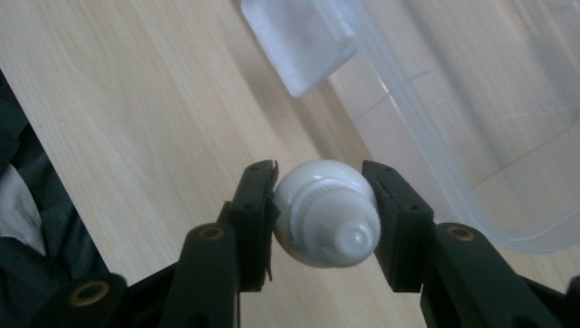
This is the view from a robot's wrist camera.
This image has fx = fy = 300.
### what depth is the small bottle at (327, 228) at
Approximately 7.2cm.

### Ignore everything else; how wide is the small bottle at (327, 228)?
Approximately 2.6cm.

